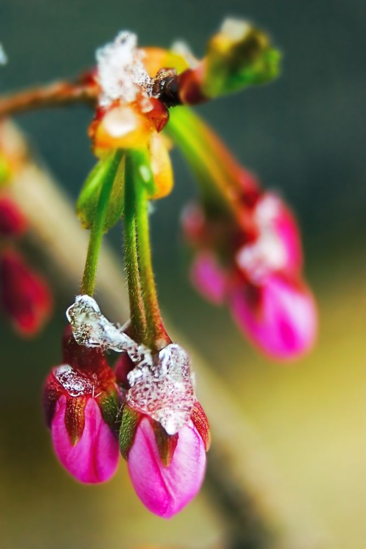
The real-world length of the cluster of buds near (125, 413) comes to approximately 0.9 inches.
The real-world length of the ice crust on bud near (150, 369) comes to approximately 0.6 inches.
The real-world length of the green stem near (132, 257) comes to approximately 0.7 inches.
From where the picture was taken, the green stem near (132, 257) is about 3.9 inches away.
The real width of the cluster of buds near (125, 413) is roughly 0.6 inches.
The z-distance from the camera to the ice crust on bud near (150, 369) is 3.9 inches.
